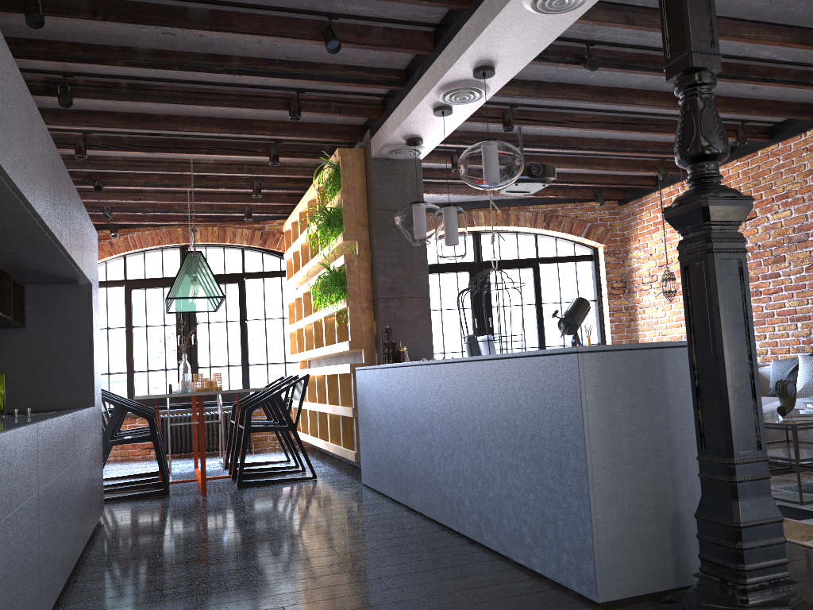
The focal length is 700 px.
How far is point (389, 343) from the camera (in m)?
5.037
